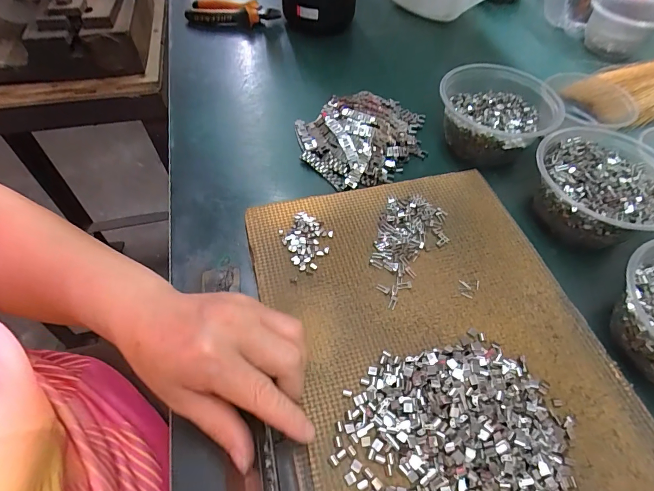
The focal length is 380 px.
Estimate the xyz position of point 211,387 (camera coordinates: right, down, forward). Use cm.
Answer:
(-6.8, 8.3, 22.1)

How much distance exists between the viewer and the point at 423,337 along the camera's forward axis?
1.004ft

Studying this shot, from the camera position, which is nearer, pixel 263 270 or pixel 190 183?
pixel 263 270

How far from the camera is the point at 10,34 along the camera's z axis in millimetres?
507

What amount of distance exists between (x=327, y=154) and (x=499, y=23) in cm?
47.5

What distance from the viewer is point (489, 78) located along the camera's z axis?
0.457 meters

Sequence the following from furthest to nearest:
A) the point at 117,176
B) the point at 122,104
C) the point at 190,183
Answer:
1. the point at 117,176
2. the point at 122,104
3. the point at 190,183

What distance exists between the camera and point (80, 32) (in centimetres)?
48.8

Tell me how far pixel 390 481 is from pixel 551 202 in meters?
0.287

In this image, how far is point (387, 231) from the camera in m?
0.366

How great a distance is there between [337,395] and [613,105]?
50.3 centimetres

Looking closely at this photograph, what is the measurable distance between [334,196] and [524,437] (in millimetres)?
263

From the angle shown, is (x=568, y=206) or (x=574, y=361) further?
(x=568, y=206)

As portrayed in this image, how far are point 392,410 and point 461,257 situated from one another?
0.160 m

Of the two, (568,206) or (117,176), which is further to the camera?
(117,176)

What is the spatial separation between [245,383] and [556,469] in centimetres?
21.6

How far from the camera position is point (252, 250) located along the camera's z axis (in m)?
0.354

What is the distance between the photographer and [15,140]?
32.23 inches

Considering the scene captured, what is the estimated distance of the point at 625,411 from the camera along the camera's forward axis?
0.278 metres

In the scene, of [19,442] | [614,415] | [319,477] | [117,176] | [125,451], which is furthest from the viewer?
[117,176]

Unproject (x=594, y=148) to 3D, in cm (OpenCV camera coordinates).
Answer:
(26.9, -9.7, 37.5)

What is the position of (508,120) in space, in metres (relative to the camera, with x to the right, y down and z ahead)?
(0.216, -0.150, 0.448)

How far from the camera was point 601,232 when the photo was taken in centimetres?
34.2
